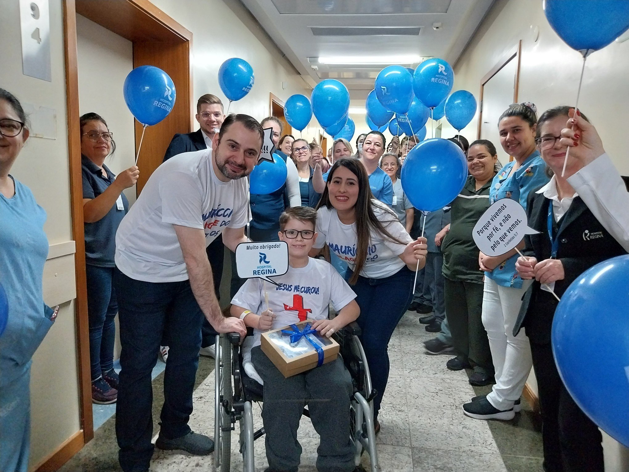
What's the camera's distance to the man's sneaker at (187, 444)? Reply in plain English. The z-distance from the camera to the man's sneaker at (187, 444) is 2.00 m.
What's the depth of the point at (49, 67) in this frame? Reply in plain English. The distance from the camera to the point at (49, 67) is 1.78 m.
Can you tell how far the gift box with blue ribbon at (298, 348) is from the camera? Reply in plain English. The depth of the gift box with blue ribbon at (298, 348) is 1.66 m.
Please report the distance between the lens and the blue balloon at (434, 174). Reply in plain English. The distance between the lens and the blue balloon at (434, 174) is 1.98 m.
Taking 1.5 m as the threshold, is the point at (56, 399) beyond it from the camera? Yep
